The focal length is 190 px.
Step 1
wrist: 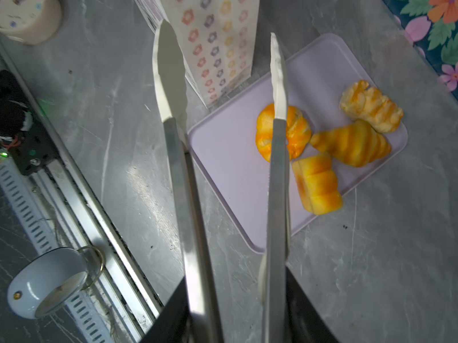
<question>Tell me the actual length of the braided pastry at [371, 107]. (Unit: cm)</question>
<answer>11.4 cm.</answer>
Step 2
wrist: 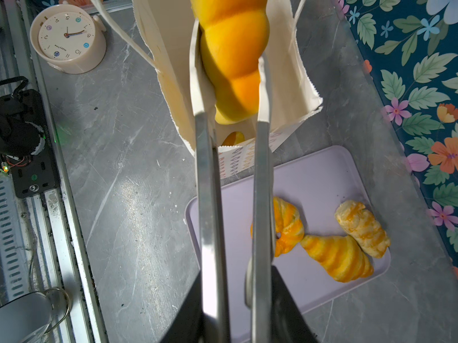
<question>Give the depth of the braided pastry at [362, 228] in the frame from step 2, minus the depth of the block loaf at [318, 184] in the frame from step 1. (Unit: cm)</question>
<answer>6.6 cm.</answer>
